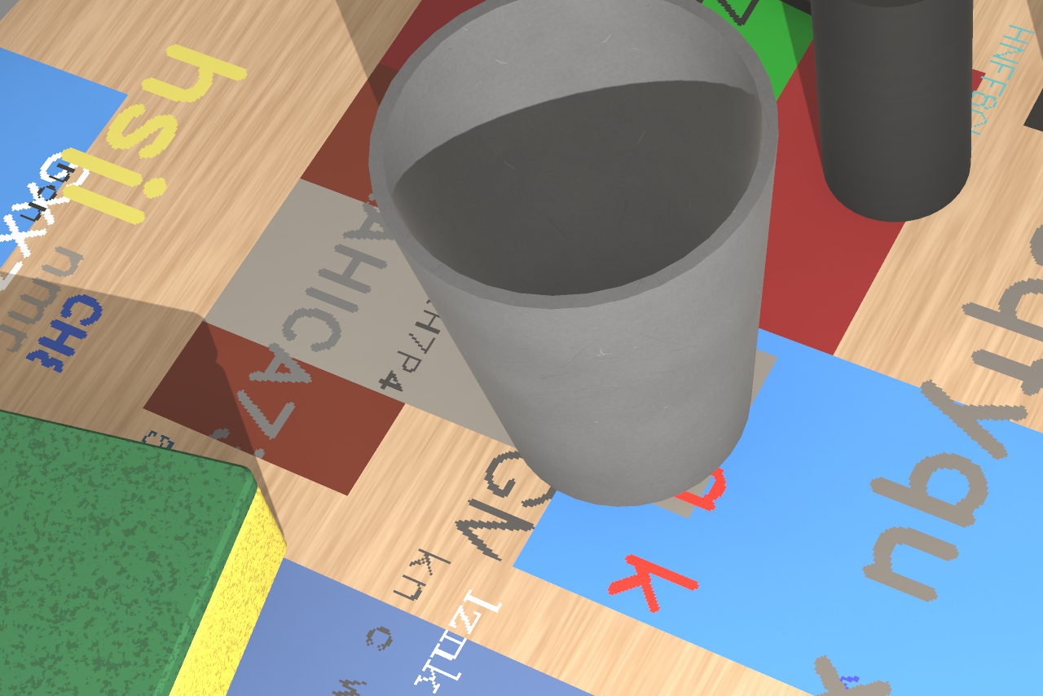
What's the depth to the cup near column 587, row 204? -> 53.7 centimeters
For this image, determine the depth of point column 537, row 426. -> 50.5 centimeters
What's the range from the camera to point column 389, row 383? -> 56.3 centimeters
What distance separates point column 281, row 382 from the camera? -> 56.8 centimeters
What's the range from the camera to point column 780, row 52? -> 59.8 centimeters
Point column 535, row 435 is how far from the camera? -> 51.2 centimeters
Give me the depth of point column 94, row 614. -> 50.2 centimeters
